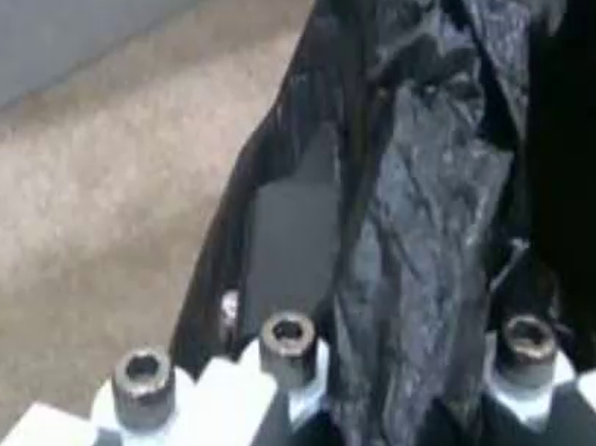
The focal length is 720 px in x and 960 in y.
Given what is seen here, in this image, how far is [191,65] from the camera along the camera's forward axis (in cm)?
69.8

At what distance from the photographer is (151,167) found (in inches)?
24.17

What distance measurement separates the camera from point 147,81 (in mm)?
663

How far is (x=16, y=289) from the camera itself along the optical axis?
0.509 meters

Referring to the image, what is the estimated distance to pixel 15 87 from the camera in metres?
0.559

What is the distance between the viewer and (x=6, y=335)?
488 millimetres

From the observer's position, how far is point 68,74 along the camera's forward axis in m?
0.603

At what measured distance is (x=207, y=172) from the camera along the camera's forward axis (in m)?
0.633
